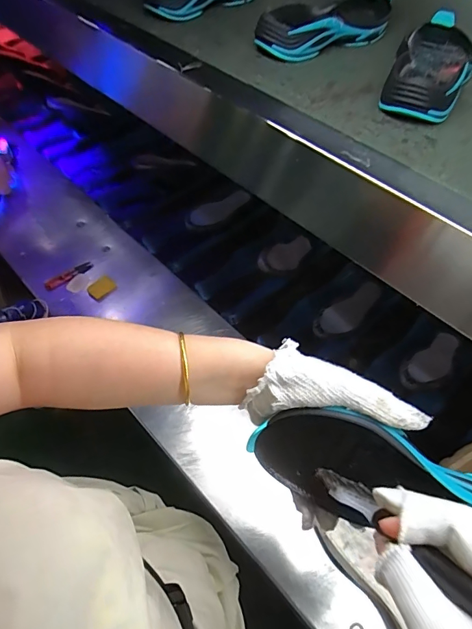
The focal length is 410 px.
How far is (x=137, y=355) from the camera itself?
0.319m

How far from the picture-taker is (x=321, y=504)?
32.3 cm

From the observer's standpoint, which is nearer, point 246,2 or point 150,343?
point 150,343

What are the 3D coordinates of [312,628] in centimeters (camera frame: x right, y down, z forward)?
(9.8, 40.1, 51.5)

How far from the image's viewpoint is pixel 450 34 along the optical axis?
51.5 centimetres

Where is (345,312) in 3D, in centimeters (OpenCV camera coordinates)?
(21.4, -0.3, 79.8)

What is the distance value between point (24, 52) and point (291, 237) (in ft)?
4.463

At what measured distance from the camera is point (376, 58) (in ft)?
1.650

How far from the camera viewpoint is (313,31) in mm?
484

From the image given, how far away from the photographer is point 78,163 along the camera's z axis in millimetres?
1155

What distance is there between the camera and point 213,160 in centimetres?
52.9

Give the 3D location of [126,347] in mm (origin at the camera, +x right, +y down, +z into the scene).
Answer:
(-87, 26, 320)

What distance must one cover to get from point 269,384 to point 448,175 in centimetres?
25.0

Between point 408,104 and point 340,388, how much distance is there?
0.983 ft

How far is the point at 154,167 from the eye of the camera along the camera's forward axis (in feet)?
3.411

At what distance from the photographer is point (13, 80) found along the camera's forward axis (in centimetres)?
138.5

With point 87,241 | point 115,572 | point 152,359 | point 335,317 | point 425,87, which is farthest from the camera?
point 87,241

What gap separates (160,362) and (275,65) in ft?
1.303

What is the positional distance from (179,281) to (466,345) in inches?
21.72

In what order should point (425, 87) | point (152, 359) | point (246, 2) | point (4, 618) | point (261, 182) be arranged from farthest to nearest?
point (246, 2) → point (261, 182) → point (425, 87) → point (152, 359) → point (4, 618)

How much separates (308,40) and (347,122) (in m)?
0.145

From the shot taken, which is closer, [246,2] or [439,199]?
[439,199]

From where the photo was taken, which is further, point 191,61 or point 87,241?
point 87,241
